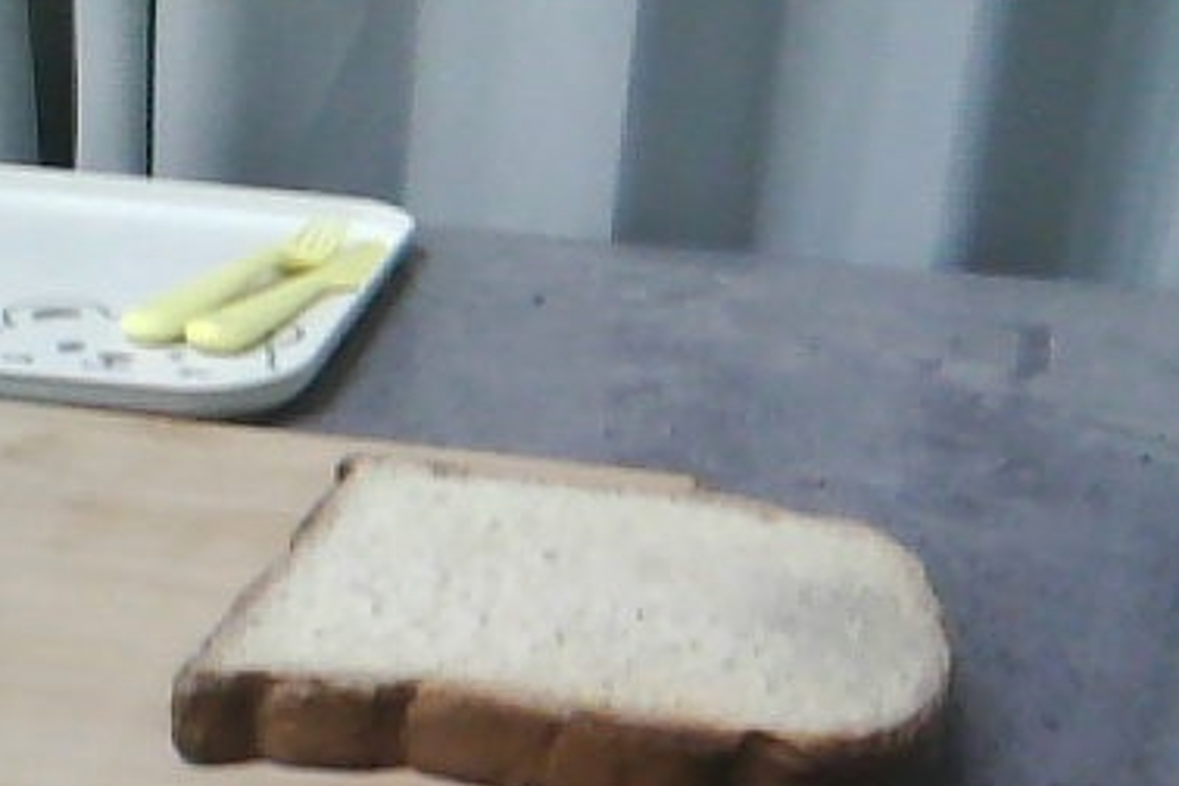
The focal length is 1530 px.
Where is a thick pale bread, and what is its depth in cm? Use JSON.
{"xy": [575, 644], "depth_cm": 29.0}
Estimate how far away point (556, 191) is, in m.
0.752
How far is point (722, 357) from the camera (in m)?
0.580
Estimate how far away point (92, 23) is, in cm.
72.1
